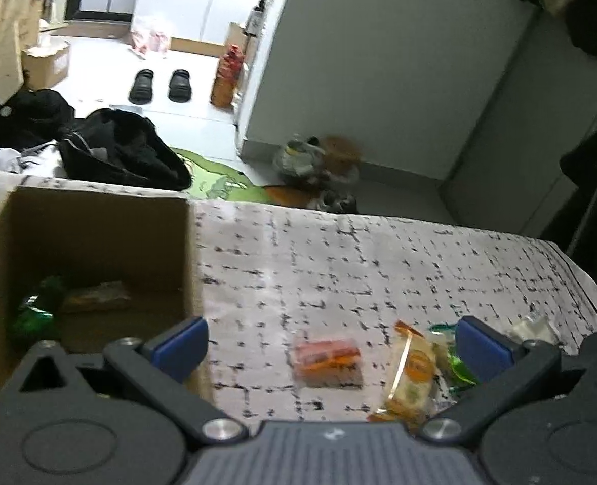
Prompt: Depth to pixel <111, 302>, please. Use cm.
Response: 27.8 cm

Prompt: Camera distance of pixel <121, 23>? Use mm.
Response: 2202 mm

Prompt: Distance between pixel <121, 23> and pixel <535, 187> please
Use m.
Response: 2.781 m

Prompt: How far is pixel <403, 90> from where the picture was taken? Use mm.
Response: 1305 mm

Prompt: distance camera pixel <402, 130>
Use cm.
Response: 142.4 cm

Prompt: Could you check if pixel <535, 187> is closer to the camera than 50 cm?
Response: no

